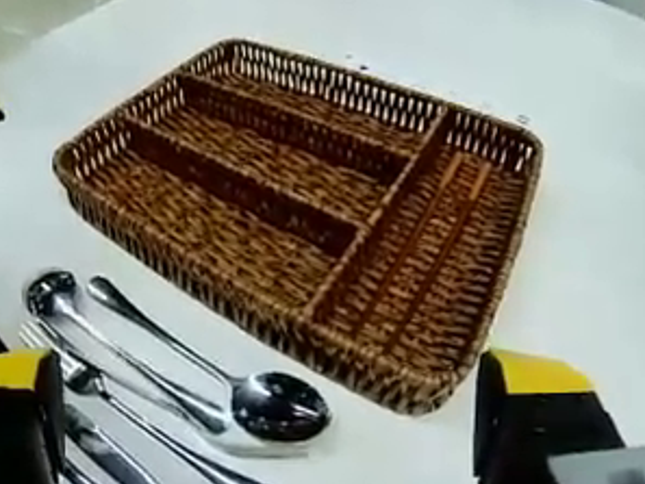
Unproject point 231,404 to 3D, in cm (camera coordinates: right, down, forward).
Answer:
(-5.3, 10.3, 26.9)

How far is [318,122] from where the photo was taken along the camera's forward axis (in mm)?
376

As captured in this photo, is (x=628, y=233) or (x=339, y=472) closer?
(x=339, y=472)

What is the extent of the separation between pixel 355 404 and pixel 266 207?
0.159 metres

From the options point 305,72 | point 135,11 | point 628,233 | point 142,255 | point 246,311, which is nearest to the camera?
point 246,311

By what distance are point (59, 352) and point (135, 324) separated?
0.061 m

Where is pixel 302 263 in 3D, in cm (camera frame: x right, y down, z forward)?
(-1.4, 1.6, 33.4)

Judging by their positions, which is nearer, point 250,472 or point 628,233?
point 250,472

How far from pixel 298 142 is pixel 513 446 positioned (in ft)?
1.149

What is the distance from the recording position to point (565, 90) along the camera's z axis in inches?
20.08

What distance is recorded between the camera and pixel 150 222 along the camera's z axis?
1.147 ft

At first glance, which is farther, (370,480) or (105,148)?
(105,148)

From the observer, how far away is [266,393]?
256 mm

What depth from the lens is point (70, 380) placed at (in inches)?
10.51

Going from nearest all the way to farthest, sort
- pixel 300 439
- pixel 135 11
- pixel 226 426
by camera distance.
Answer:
1. pixel 300 439
2. pixel 226 426
3. pixel 135 11

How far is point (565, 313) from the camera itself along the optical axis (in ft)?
1.029

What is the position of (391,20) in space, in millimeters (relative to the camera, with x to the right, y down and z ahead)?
(110, -320, 613)

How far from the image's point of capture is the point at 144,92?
393 millimetres

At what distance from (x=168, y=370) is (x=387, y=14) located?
1.926 feet

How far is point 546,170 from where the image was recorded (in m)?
0.413

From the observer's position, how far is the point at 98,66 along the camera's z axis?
1.702 feet

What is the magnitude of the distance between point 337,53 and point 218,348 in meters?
0.408

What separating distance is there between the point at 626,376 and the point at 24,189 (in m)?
0.543
